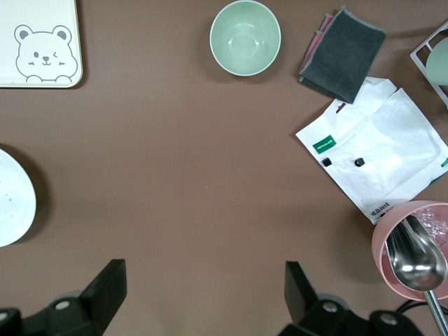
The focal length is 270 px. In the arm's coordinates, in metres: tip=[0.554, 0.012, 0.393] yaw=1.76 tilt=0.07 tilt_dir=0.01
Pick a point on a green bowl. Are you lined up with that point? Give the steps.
Green bowl: at (245, 31)
Going straight down, the gripper lands at: (220, 163)
Gap right in the picture ≈ 0.049 m
Gap up in the picture ≈ 0.243 m
Picture right, in the arm's axes = (cos(yaw), sin(yaw)) = (cos(1.76), sin(1.76)) = (-0.188, 0.982)
Picture up, in the arm's axes = (-sin(yaw), cos(yaw)) = (-0.982, -0.188)
Move = gap right · picture right + gap up · picture up = 0.049 · (-0.188, 0.982) + 0.243 · (-0.982, -0.188) = (-0.248, 0.002) m
Target = tip + move = (0.554, 0.012) + (-0.248, 0.002) = (0.306, 0.014) m
Distance to move = √((-0.248)² + 0.002²) = 0.248 m
Lined up (within 0.02 m)? 0.248 ≥ 0.02, so no
